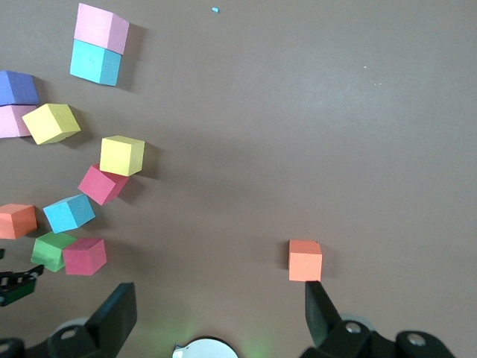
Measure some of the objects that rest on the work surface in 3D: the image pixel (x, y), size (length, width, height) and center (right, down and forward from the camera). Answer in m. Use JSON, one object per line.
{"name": "pink cube", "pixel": [100, 27], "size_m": [0.068, 0.059, 0.063], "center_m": [-0.244, -0.270, 0.525]}
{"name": "light blue cube", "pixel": [95, 63], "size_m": [0.068, 0.062, 0.061], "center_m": [-0.262, -0.215, 0.541]}
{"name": "yellow cube", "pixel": [121, 155], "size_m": [0.069, 0.069, 0.060], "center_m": [-0.224, -0.050, 0.574]}
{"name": "yellow cube", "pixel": [49, 123], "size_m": [0.068, 0.067, 0.062], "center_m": [-0.366, -0.109, 0.578]}
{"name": "pink cube", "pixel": [102, 187], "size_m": [0.070, 0.067, 0.060], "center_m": [-0.267, 0.005, 0.593]}

